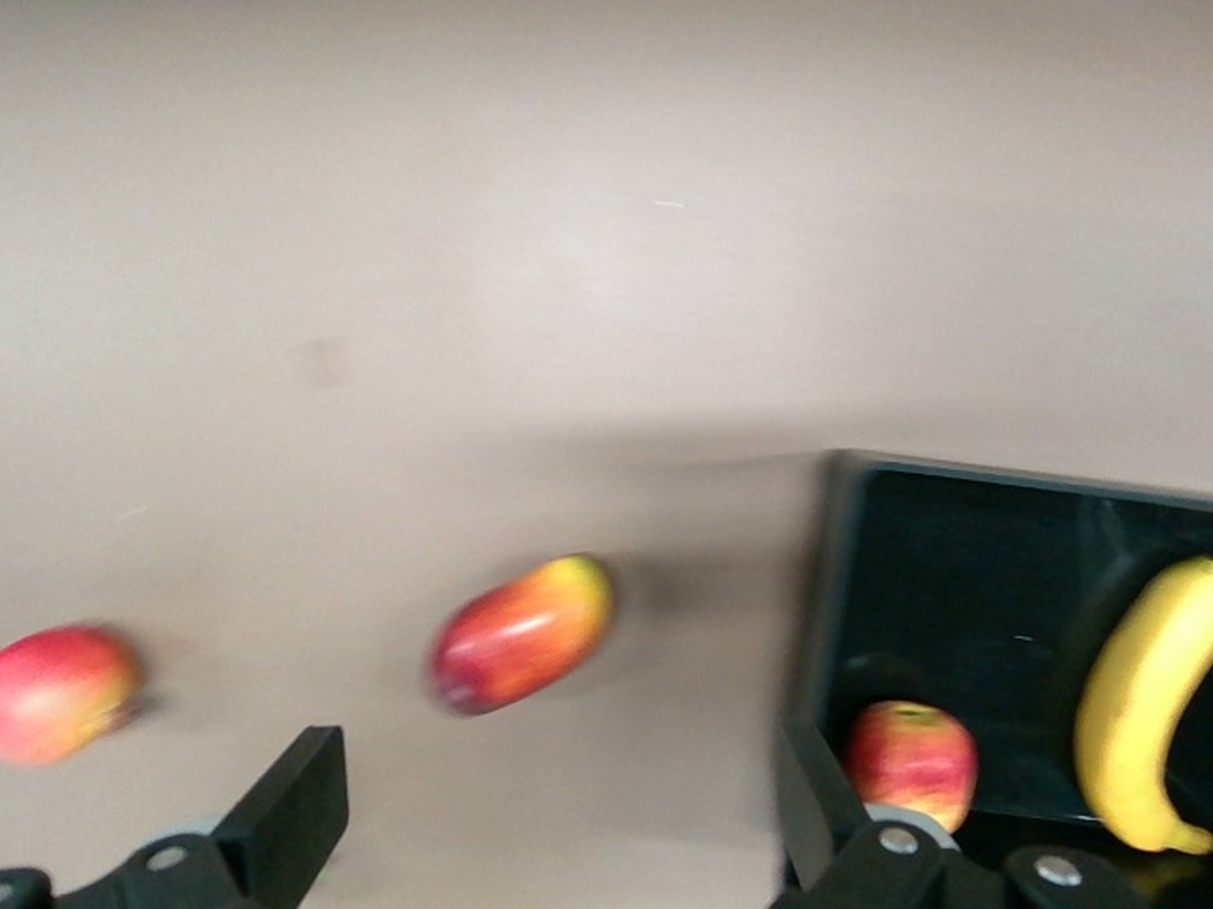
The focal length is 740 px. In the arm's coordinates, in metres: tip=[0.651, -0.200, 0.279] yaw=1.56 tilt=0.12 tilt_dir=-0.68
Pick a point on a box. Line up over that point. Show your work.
Box: at (948, 569)
Going straight down, the gripper lands at: (632, 478)
Offset right in the picture: about 0.190 m
Offset up in the picture: about -0.056 m
Picture right, in the arm's axes = (cos(yaw), sin(yaw)) = (cos(1.56), sin(1.56)) = (0.011, 1.000)
Picture up, in the arm's axes = (-sin(yaw), cos(yaw)) = (-1.000, 0.011)
Move = offset right * picture right + offset up * picture up = 0.190 * (0.011, 1.000) + (-0.056) * (-1.000, 0.011) = (0.058, 0.189) m
Goal = tip + move = (0.651, -0.200) + (0.058, 0.189) = (0.709, -0.011) m
Distance to move = sqrt(0.058^2 + 0.189^2) = 0.198 m
Lined up before moving (within 0.02 m)? 0.198 >= 0.02, so no
